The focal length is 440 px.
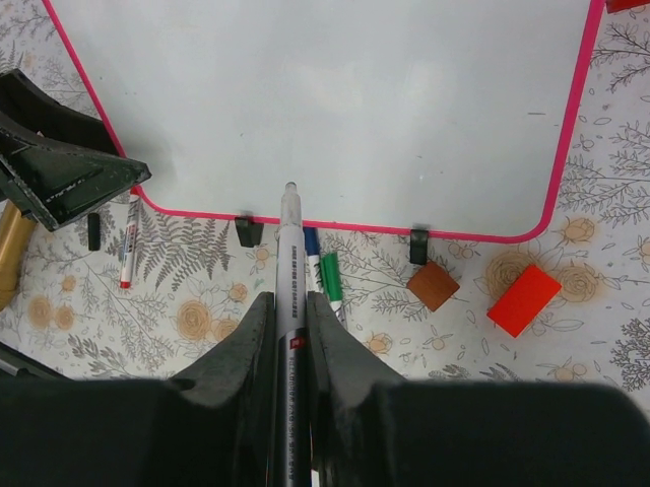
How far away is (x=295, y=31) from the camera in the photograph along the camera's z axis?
10.77 inches

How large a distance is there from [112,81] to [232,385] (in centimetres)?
33.8

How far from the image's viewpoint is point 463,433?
1.25 inches

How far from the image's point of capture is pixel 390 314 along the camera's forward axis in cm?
37.1

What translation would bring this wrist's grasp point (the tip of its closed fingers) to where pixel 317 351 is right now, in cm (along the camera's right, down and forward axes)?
(1.0, 0.3, -5.4)

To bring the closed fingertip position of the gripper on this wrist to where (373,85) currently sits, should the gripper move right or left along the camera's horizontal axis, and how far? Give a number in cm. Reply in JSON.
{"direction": "right", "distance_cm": 4.2}

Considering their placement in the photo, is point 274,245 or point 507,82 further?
point 274,245

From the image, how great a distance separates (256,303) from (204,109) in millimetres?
248

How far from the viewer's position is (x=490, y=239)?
1.080ft

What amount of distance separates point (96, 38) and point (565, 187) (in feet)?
1.20

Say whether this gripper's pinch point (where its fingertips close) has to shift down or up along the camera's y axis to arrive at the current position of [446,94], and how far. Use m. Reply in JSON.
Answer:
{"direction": "up", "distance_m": 0.110}

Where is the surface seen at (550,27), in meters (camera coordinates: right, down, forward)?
(0.115, -0.110, 0.232)

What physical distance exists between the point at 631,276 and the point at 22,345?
0.61 meters

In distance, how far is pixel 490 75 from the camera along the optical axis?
0.26 meters

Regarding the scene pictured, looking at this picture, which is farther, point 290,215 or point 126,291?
point 126,291

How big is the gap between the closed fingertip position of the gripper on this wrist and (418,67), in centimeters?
18.3

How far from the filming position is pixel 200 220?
43.5 centimetres

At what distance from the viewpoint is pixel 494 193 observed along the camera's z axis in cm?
30.5

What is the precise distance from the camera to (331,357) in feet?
0.29

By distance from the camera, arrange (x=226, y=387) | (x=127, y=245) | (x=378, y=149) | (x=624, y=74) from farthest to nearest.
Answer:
1. (x=127, y=245)
2. (x=624, y=74)
3. (x=378, y=149)
4. (x=226, y=387)

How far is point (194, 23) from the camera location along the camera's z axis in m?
0.29

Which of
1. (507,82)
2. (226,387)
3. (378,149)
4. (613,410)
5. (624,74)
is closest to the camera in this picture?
(613,410)

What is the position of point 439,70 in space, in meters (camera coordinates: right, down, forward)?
(0.066, -0.101, 0.263)

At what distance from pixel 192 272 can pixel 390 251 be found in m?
0.20

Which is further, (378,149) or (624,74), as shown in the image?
(624,74)

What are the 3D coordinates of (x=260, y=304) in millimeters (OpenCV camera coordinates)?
(-19, 18, 126)

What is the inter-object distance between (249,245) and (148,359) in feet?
0.55
